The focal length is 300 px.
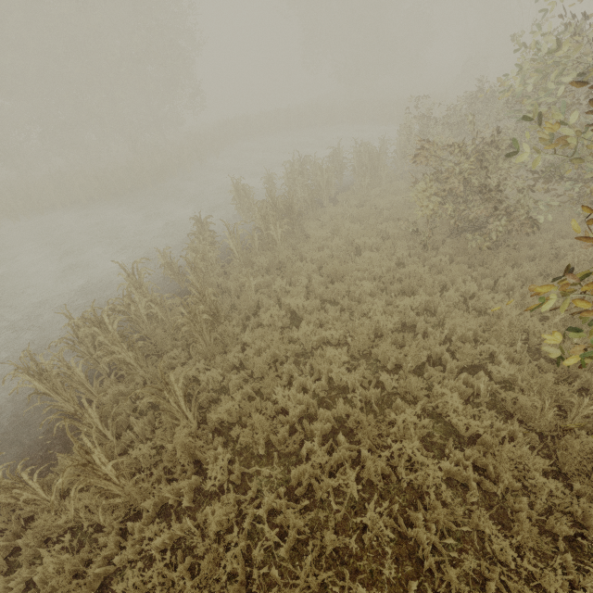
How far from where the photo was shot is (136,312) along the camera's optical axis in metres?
7.34

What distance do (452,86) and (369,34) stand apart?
986 centimetres

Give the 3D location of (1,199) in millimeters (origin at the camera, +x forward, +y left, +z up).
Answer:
(17797, 17713, 5812)

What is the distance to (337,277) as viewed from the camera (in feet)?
28.0

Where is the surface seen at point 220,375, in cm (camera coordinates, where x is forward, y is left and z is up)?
(616, 159, -165)

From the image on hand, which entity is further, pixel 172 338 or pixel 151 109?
pixel 151 109

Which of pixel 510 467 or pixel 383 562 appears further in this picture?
pixel 510 467

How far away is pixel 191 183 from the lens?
64.3ft

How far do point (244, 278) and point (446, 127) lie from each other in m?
10.6

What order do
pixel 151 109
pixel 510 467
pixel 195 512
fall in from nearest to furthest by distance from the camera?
pixel 510 467, pixel 195 512, pixel 151 109

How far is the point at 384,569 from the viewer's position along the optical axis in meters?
3.82

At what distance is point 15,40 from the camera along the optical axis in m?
20.0

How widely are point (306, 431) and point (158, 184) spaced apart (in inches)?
816

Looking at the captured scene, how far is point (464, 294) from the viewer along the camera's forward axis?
7.43 meters

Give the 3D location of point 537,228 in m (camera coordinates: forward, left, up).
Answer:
(7.79, -6.34, 1.79)

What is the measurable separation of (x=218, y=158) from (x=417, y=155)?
20303 mm

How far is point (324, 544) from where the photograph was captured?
163 inches

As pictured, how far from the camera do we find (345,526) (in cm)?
427

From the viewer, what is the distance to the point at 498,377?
554cm

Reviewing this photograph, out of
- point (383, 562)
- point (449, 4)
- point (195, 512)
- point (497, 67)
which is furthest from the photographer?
point (449, 4)

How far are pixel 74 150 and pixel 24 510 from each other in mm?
27144

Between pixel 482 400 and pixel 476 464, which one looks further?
pixel 482 400
